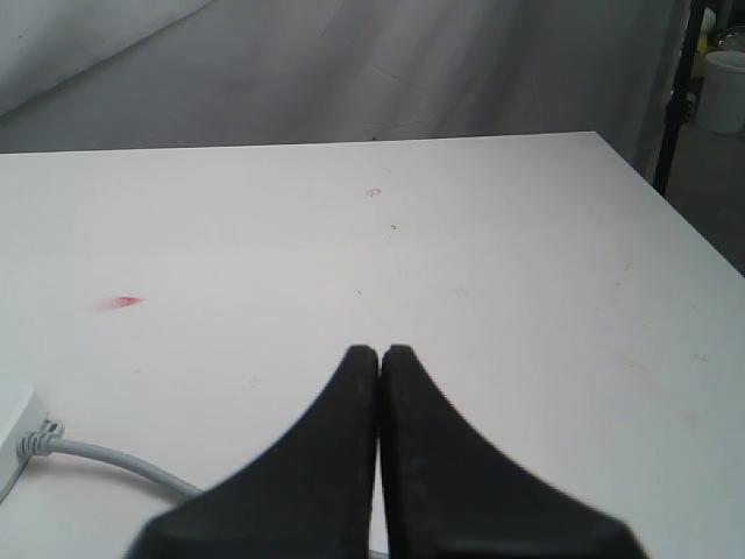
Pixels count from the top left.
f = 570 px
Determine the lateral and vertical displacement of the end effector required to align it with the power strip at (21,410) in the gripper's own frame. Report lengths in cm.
18.2 cm to the left; 10.8 cm down
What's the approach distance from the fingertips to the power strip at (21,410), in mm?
157 mm
